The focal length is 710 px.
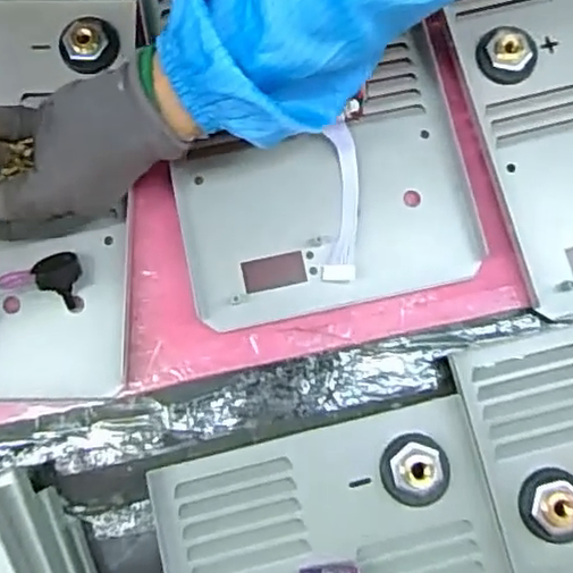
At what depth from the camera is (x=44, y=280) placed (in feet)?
1.392

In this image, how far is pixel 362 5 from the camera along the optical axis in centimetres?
30.9

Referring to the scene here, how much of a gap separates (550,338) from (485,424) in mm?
69

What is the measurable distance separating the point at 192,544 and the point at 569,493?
0.209 metres

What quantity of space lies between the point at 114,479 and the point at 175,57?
0.812 ft

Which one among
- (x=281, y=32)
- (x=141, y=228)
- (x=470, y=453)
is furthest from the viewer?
(x=141, y=228)

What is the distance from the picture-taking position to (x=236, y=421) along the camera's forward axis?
436 millimetres

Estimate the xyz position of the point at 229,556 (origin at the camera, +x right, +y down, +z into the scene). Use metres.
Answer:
(-0.031, 0.147, 0.408)

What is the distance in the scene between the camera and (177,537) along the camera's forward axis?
1.331 ft

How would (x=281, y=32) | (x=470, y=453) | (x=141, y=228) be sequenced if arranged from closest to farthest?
(x=281, y=32)
(x=470, y=453)
(x=141, y=228)

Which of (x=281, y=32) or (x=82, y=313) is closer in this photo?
(x=281, y=32)

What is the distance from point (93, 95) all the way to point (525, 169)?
268 mm

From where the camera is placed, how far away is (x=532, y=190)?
1.449 ft

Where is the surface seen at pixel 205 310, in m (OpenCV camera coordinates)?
(-0.049, 0.014, 0.435)

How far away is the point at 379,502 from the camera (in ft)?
1.358

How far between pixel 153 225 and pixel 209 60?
0.148 meters

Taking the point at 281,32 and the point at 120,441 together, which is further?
the point at 120,441

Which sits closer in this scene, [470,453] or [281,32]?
[281,32]

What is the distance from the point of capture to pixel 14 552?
0.373 m

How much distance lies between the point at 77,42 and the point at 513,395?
1.149ft

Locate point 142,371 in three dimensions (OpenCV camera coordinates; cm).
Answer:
(-8.7, 5.0, 43.4)

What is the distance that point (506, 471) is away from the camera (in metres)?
0.413

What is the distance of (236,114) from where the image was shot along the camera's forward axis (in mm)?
352
